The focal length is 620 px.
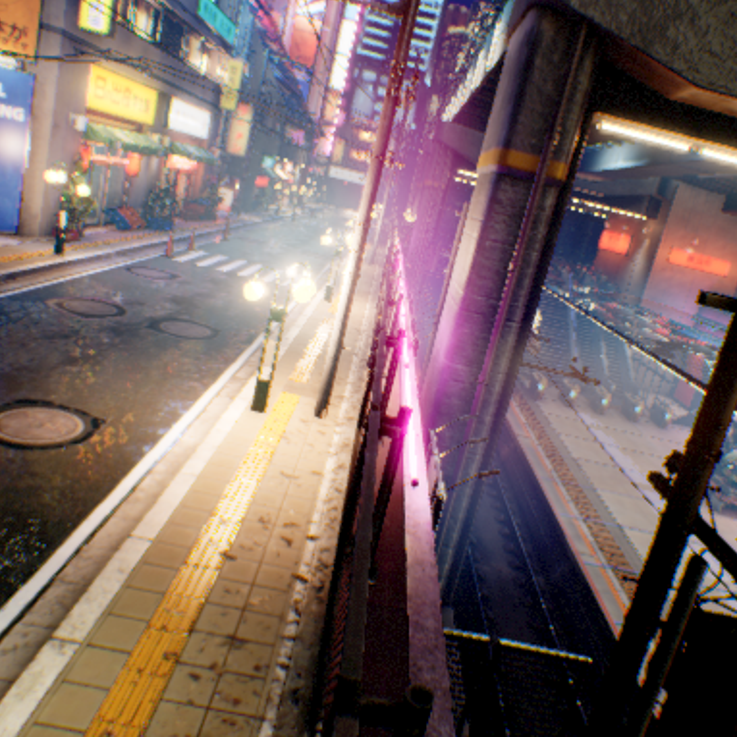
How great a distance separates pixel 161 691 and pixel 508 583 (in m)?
17.1

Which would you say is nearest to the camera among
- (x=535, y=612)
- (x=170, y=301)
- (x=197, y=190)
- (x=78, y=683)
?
(x=78, y=683)

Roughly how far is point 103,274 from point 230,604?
13.5 metres

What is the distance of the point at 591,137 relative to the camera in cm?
2461

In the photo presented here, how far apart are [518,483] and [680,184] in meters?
27.9

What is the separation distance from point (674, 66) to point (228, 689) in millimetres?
12414

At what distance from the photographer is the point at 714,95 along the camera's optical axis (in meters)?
11.3

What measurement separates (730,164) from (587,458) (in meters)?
14.1

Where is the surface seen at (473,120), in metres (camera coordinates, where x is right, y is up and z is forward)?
(6.88, 16.18, 38.74)

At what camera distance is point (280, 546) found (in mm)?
6511

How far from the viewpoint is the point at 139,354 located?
11660 mm

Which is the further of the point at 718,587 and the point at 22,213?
the point at 718,587

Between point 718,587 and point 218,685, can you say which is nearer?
point 218,685

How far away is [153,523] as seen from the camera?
21.1ft

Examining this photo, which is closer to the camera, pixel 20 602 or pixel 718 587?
pixel 20 602

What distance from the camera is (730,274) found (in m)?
42.9

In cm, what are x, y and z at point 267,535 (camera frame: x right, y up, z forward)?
(-104, -172, 666)

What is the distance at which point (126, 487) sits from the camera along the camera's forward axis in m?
7.36

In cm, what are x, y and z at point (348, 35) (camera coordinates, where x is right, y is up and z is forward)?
(-203, 3463, 6201)

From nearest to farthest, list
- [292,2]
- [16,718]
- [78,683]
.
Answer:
[16,718], [78,683], [292,2]

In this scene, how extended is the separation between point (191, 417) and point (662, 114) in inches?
449

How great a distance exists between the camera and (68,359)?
34.9ft

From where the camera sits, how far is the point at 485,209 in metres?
12.8
